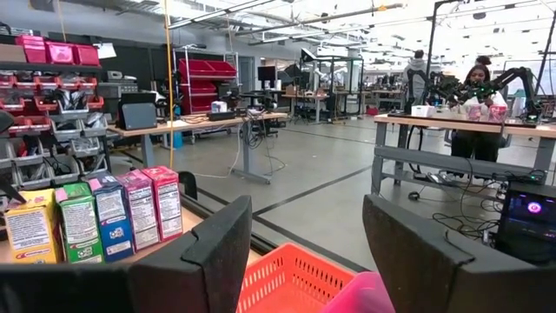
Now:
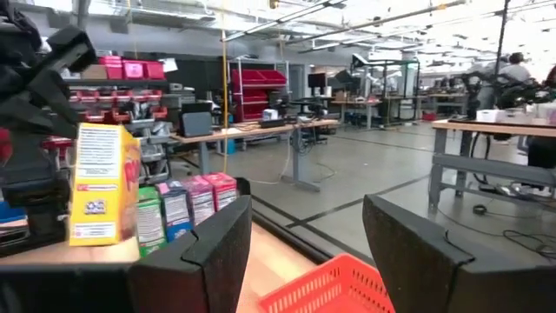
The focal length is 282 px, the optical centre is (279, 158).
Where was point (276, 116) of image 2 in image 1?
[225, 109]
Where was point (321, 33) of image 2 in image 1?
[270, 26]
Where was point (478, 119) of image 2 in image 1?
[412, 114]
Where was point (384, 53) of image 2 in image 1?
[331, 49]
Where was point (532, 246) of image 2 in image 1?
[454, 226]
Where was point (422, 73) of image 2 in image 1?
[366, 70]
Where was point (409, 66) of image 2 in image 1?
[354, 63]
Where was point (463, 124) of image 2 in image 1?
[400, 118]
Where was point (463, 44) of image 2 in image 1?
[401, 45]
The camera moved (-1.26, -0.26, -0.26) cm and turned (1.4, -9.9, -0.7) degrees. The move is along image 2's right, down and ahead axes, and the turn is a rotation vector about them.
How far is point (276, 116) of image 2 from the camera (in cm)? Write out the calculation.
Same point in image 1: (225, 109)
Lens distortion: small
Without the rotation = (225, 109) rotated by (-1.4, 9.9, 0.7) degrees = (275, 117)
Shift in x = 275 − 276 = -1 px, too small to triangulate
Depth ≈ 291.5 cm
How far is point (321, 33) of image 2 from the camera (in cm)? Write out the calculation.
Same point in image 1: (270, 26)
Lens distortion: small
Without the rotation = (270, 26) rotated by (-1.4, 9.9, 0.7) degrees = (320, 33)
Shift in x = 320 − 321 = -1 px, too small to triangulate
Depth ≈ 560.8 cm
